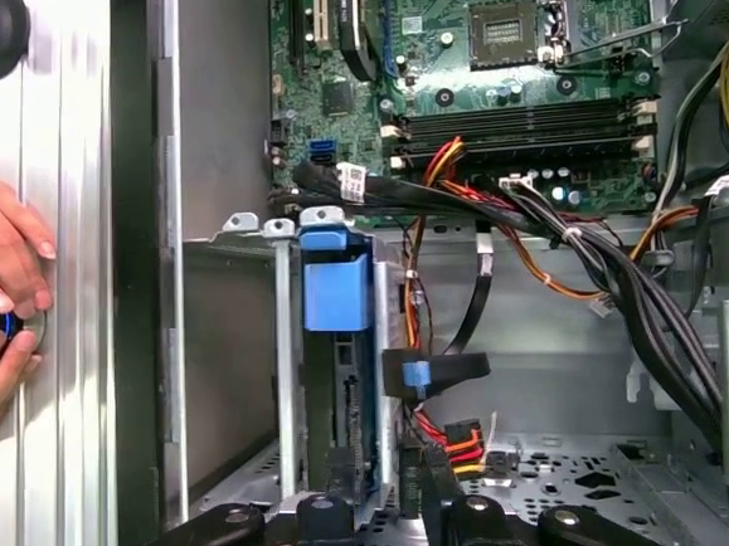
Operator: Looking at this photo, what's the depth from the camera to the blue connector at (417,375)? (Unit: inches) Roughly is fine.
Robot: 5
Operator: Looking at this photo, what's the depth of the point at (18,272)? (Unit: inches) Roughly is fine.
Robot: 15
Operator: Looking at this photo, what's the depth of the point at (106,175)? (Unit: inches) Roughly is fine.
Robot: 16
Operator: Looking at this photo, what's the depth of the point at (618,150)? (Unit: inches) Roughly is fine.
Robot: 11
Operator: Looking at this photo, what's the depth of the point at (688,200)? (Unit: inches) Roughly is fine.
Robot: 12
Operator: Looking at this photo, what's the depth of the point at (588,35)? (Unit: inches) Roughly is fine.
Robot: 12
